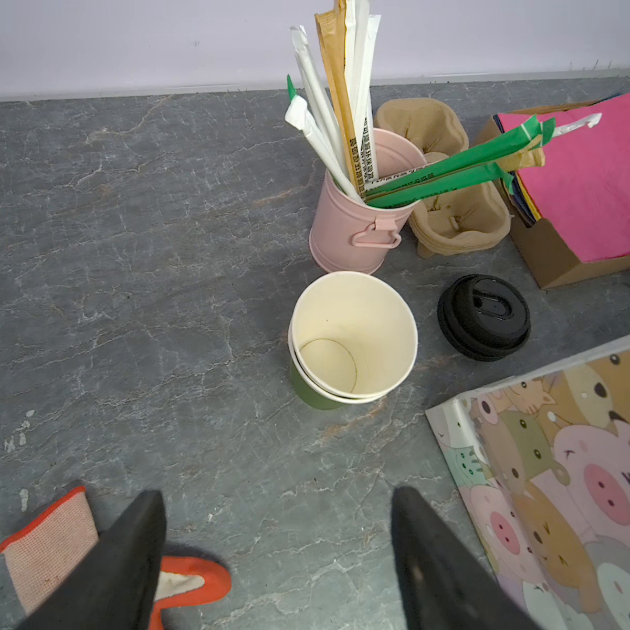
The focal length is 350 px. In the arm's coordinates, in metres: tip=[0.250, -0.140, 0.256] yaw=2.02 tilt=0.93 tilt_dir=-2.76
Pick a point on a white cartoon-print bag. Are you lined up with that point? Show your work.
White cartoon-print bag: at (612, 474)
Spot straight below the gripper: (247, 501)
Gap right in the image: about 0.190 m
Gap up in the image: about 0.013 m
Image right, in the arm's axes = (cos(yaw), sin(yaw)) = (cos(2.02), sin(2.02)) = (-0.434, 0.901)
Image up, in the arm's axes = (-sin(yaw), cos(yaw)) = (-0.901, -0.434)
Move = gap right * image right + gap up * image up = 0.190 * (-0.434, 0.901) + 0.013 * (-0.901, -0.434) = (-0.094, 0.166) m
Target = tip + move = (0.250, -0.140) + (-0.094, 0.166) = (0.156, 0.026) m
Length of the move = sqrt((-0.094)^2 + 0.166^2) = 0.191 m
Lined up (within 0.02 m)? 0.191 >= 0.02, so no
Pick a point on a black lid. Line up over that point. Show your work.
Black lid: at (484, 316)
Spot straight below the gripper: (247, 501)
Gap right in the image: about 0.236 m
Gap up in the image: about 0.156 m
Image right, in the arm's axes = (cos(yaw), sin(yaw)) = (cos(2.02), sin(2.02)) = (-0.434, 0.901)
Image up, in the arm's axes = (-sin(yaw), cos(yaw)) = (-0.901, -0.434)
Move = gap right * image right + gap up * image up = 0.236 * (-0.434, 0.901) + 0.156 * (-0.901, -0.434) = (-0.243, 0.145) m
Target = tip + move = (0.250, -0.140) + (-0.243, 0.145) = (0.007, 0.005) m
Length of the move = sqrt((-0.243)^2 + 0.145^2) = 0.283 m
Lined up to begin with (within 0.02 m)? 0.283 >= 0.02, so no
